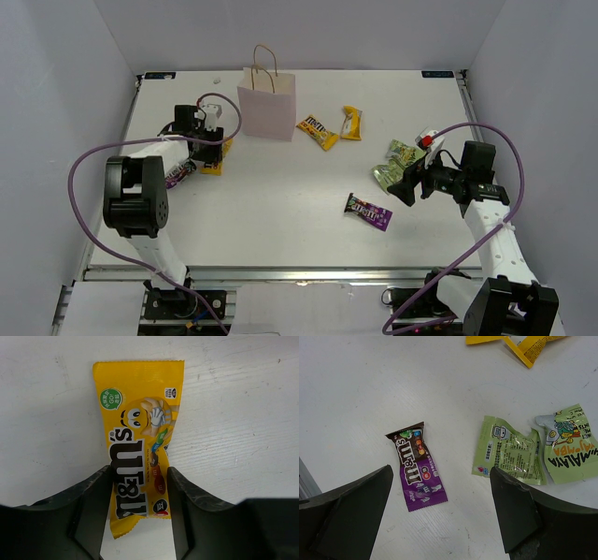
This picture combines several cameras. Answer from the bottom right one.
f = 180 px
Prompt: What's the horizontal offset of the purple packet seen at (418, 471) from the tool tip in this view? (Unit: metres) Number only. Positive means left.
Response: 0.040

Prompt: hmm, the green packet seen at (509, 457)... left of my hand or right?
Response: right

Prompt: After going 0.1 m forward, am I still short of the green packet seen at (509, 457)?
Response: no

